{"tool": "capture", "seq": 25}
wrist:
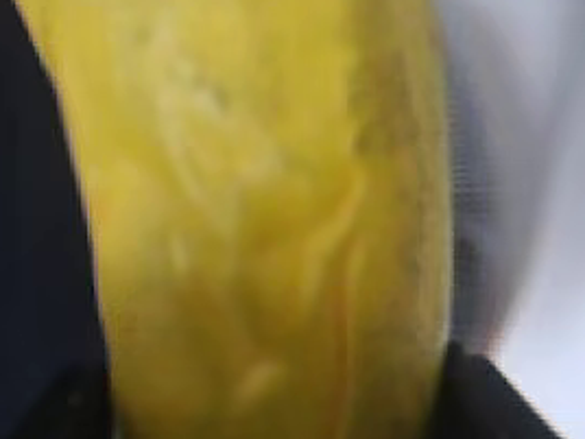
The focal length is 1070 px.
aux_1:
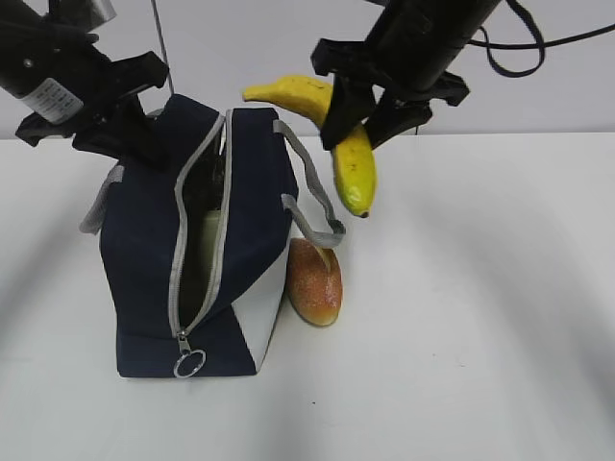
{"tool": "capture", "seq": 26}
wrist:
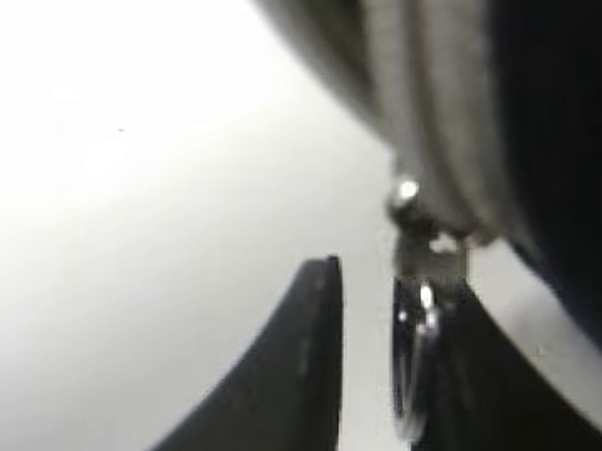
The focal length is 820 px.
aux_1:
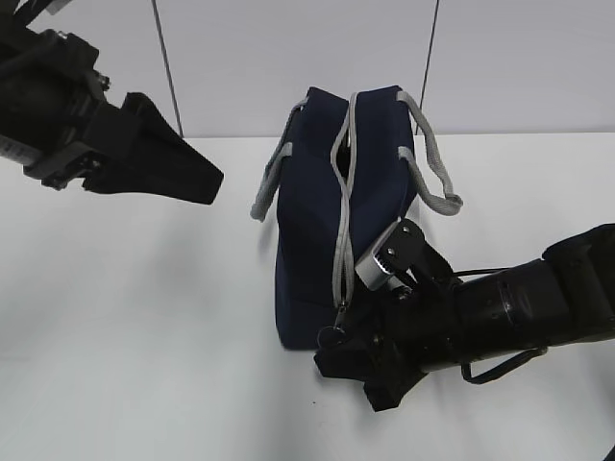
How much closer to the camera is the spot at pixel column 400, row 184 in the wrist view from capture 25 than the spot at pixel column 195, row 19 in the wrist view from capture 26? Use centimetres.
14.9 cm

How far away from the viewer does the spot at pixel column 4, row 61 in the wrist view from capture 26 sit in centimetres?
around 27.3 cm

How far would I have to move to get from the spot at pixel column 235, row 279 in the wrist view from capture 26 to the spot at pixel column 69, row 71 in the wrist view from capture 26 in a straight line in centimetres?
around 9.8 cm

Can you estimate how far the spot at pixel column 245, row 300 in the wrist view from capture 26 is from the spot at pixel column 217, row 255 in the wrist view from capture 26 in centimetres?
around 1.5 cm

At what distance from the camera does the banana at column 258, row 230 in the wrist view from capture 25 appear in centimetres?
around 9.6 cm

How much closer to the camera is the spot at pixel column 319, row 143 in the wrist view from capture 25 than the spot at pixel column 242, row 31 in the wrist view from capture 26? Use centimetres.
14.2 cm

